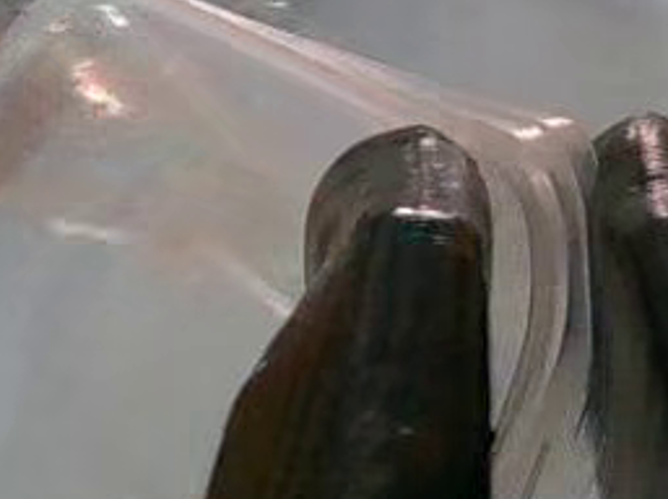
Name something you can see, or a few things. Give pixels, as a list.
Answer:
- container (50, 357)

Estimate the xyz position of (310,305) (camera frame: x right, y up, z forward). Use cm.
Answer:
(-0.1, -0.4, 7.3)

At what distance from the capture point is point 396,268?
0.07 m

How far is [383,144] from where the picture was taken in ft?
0.30

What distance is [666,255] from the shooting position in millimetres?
73

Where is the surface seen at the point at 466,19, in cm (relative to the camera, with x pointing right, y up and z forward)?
(3.0, 5.2, 23.4)

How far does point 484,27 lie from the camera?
0.23 meters

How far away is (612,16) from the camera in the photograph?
0.676 feet

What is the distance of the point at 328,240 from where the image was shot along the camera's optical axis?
0.270 feet

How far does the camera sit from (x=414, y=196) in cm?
8.1

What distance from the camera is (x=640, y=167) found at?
85mm
